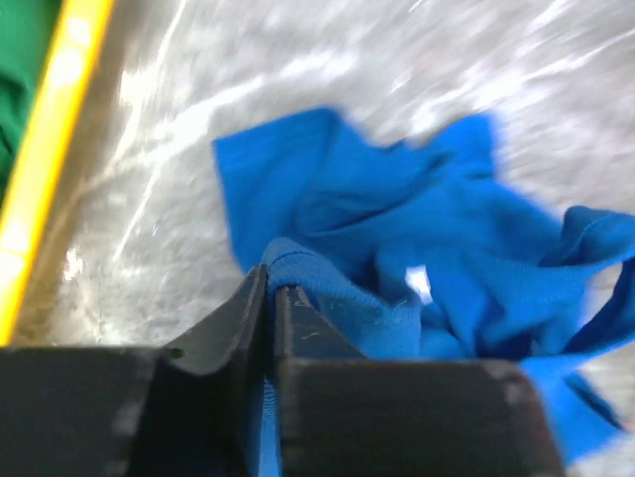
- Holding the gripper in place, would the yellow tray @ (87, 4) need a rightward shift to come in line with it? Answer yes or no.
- Yes.
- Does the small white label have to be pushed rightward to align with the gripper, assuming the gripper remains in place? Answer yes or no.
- No.
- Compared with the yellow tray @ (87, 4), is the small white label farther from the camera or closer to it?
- Farther.
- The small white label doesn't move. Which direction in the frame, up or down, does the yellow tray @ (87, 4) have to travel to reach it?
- Down.
